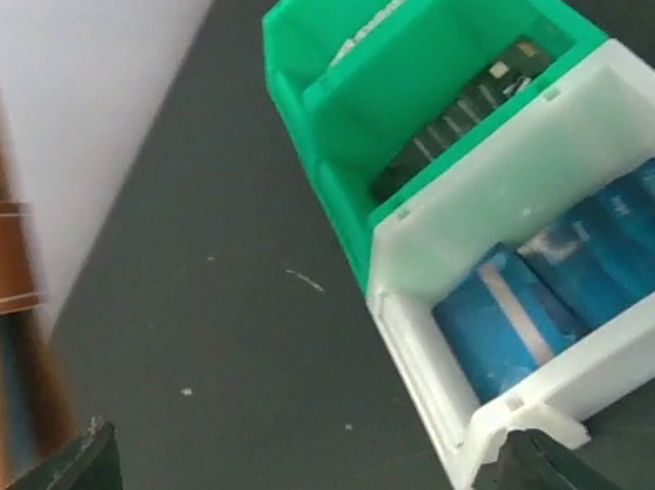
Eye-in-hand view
depth of the thin blue plastic credit cards at <581, 274> (centimeters): 33.1
depth of pixel <439, 238> (centimeters): 34.3
depth of the white open plastic bin at <630, 105> (centimeters): 30.6
depth of the green plastic bin at <423, 39> (centimeters): 39.9
depth of pixel <522, 49> (centimeters): 41.3
depth of pixel <431, 341> (centimeters): 34.8
camera-to-pixel <243, 0> distance (centimeters): 70.9
